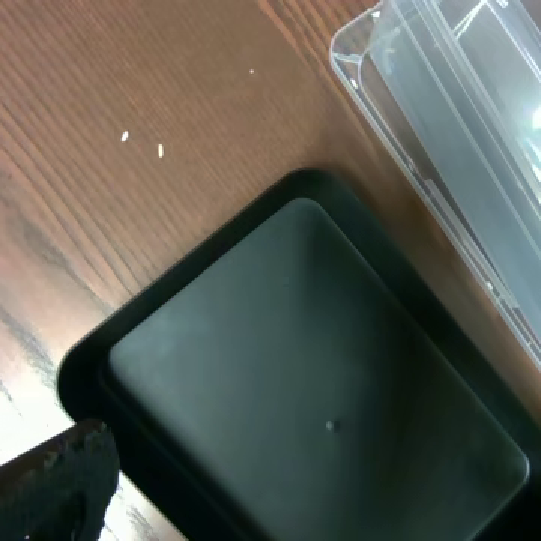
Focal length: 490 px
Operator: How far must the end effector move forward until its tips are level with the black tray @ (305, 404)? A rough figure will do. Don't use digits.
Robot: sixteen centimetres
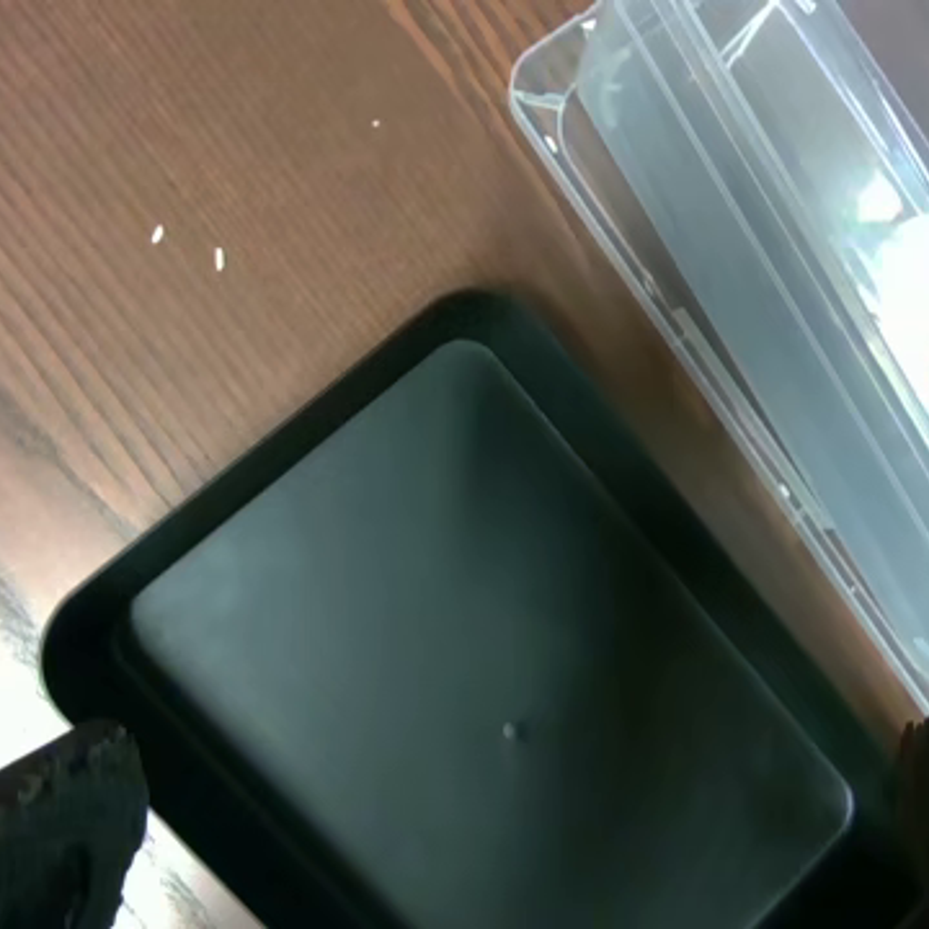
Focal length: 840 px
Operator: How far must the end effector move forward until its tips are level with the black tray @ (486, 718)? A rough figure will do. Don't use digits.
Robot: sixteen centimetres
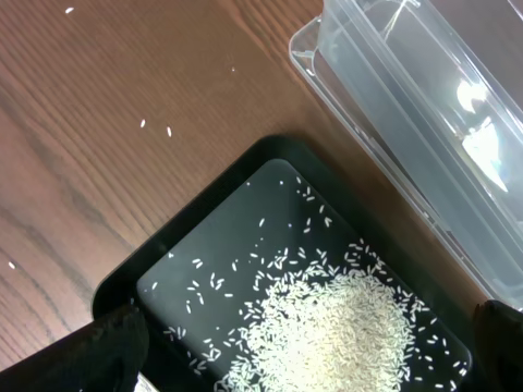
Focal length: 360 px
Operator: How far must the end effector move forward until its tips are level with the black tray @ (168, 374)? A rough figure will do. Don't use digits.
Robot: eleven centimetres
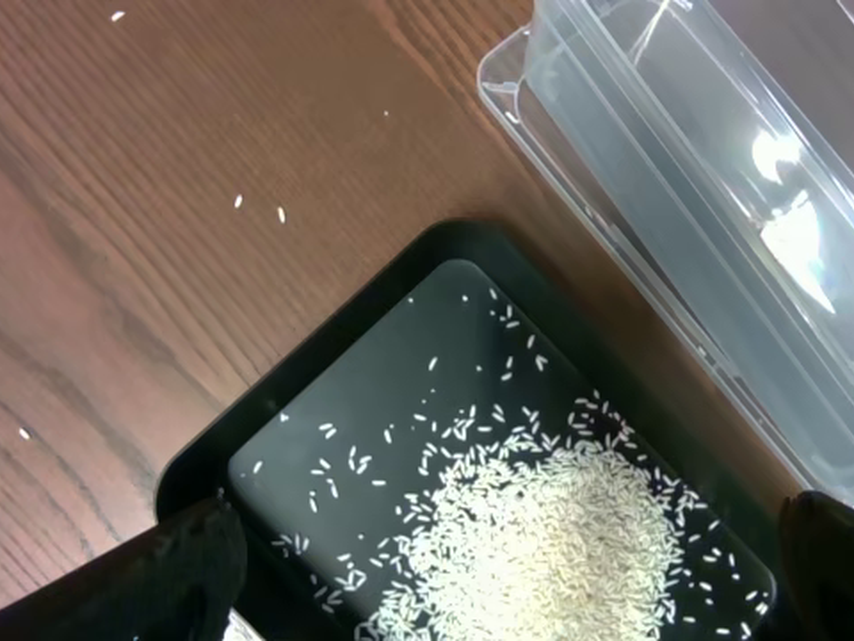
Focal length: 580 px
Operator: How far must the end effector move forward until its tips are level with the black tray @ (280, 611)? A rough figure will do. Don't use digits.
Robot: eleven centimetres
